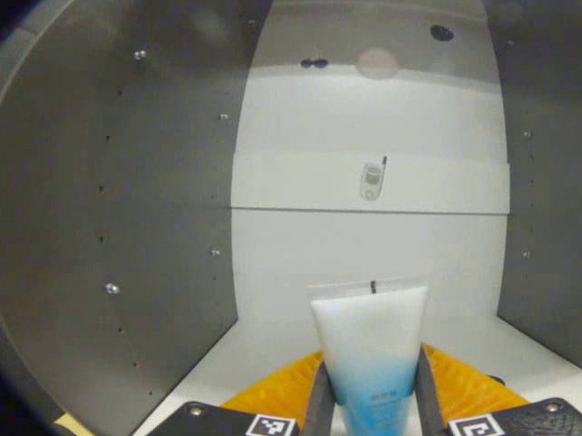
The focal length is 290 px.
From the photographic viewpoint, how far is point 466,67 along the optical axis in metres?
0.17

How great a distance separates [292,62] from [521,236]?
22.2 cm

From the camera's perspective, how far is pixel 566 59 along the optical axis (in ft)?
0.27

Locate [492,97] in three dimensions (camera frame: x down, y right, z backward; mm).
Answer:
(-110, 150, -166)

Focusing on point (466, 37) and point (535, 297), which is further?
point (466, 37)

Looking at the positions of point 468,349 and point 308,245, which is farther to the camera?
point 308,245

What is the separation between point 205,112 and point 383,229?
5.42 inches

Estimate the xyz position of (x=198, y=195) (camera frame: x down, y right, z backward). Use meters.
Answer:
(-0.014, -0.053, -0.157)

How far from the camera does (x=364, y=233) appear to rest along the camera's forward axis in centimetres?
18.0

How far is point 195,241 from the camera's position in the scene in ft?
0.51

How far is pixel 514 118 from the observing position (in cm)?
14.8

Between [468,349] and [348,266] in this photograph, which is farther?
[348,266]

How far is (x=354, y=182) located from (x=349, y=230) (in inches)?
1.40

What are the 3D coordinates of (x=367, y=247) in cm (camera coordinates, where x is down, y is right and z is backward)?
(2.2, 4.9, -18.0)

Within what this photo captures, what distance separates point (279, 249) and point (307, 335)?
0.07 metres

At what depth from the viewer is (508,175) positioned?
16.1 cm

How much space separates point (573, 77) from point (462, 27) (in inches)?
5.46

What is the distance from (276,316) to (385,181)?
130mm

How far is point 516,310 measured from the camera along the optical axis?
0.453 ft

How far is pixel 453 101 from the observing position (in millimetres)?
173

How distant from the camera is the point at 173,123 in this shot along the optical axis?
0.411 ft
